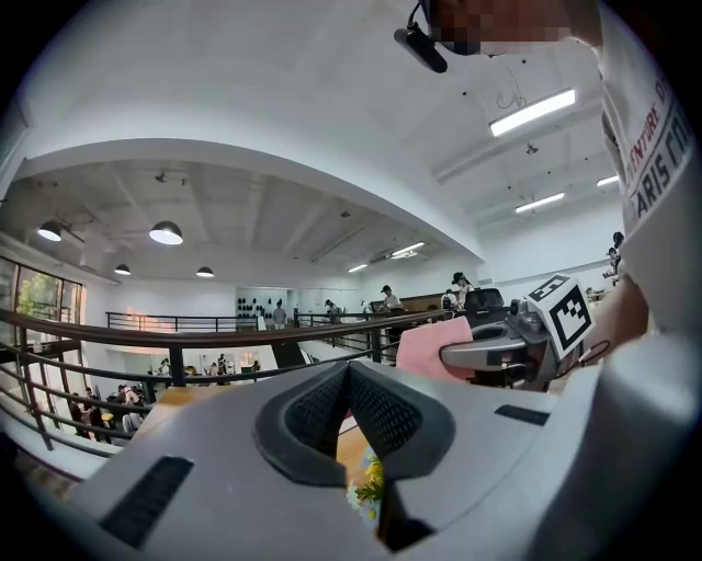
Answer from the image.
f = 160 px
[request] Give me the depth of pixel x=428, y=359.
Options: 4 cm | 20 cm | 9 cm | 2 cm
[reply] 20 cm
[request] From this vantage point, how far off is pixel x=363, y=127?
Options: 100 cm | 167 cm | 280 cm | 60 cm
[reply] 167 cm
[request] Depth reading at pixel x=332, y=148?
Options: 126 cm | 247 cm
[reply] 126 cm
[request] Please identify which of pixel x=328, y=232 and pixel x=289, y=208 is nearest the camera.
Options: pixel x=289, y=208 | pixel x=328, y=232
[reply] pixel x=289, y=208
